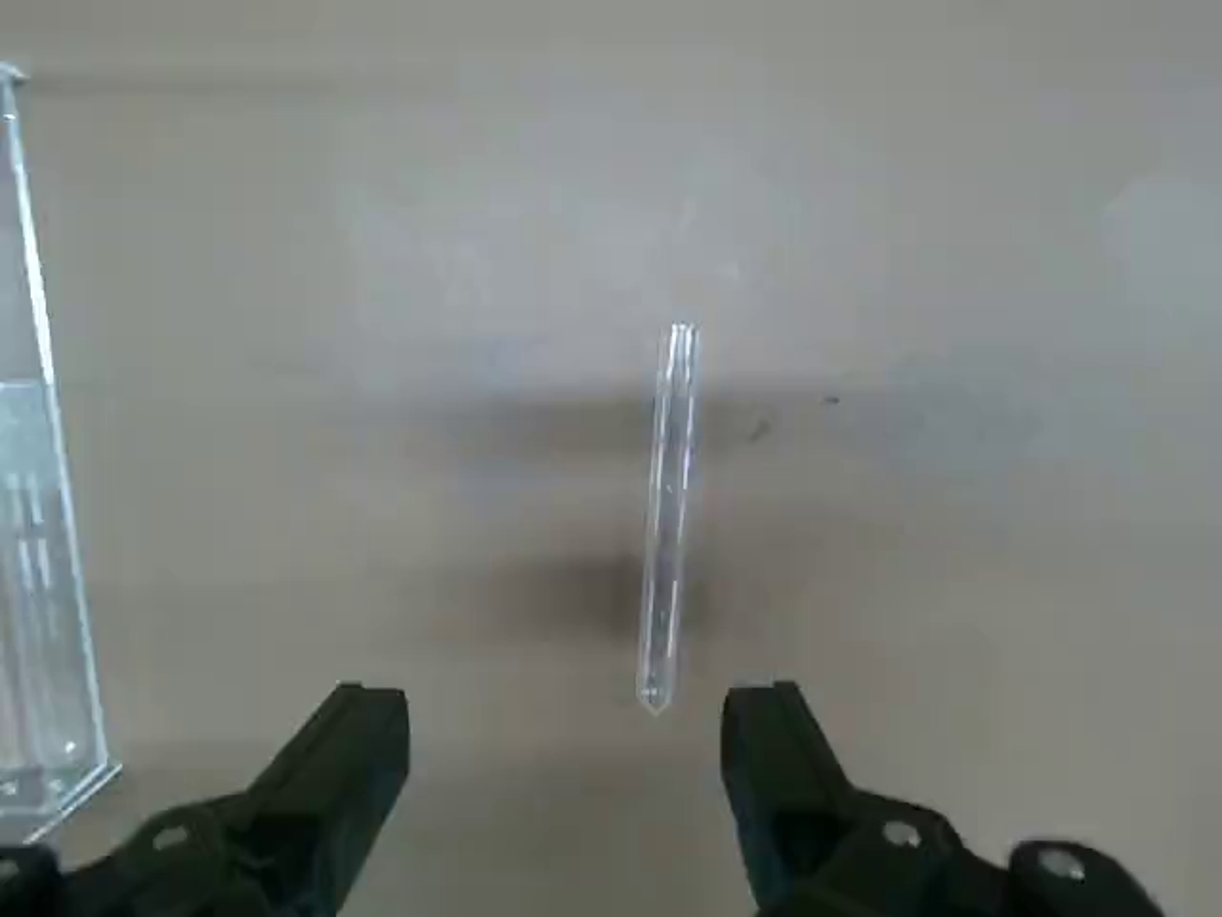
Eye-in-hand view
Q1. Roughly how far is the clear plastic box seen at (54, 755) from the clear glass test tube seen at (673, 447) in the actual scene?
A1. 327 mm

